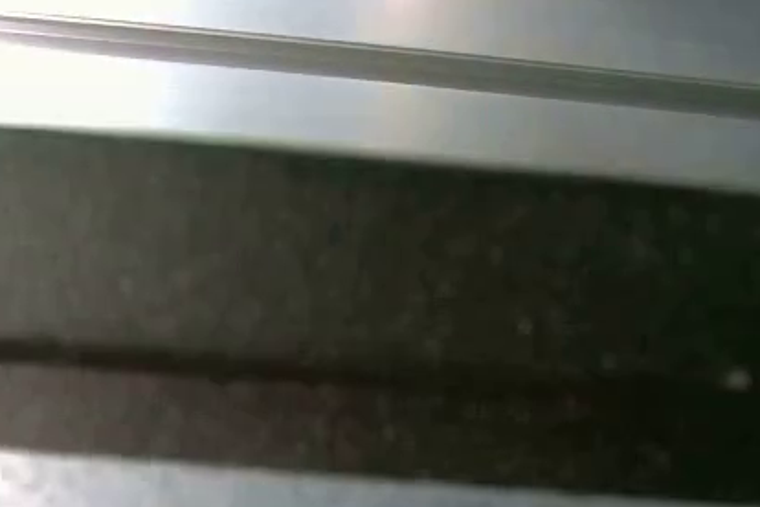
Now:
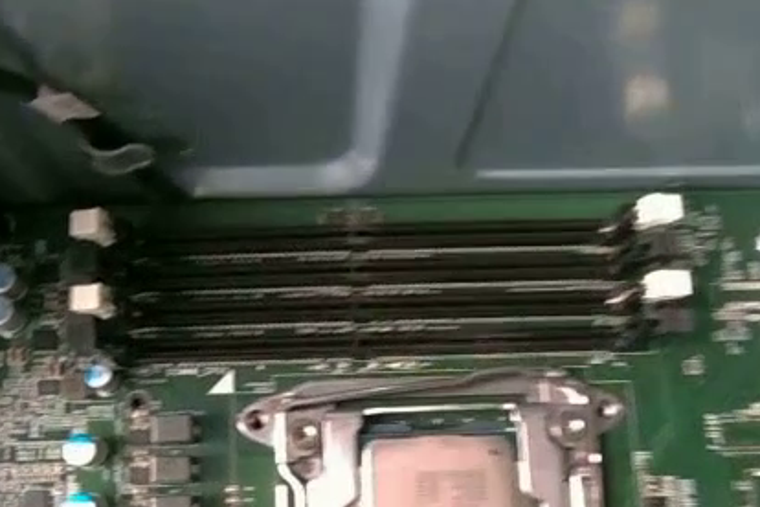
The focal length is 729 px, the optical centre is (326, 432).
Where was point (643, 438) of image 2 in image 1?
out of view
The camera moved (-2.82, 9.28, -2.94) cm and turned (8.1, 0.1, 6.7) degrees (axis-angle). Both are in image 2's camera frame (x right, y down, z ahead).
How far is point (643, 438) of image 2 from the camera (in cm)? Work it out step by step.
Match in image 1: out of view, so can't triangulate
Estimated depth ≈ 19.4 cm
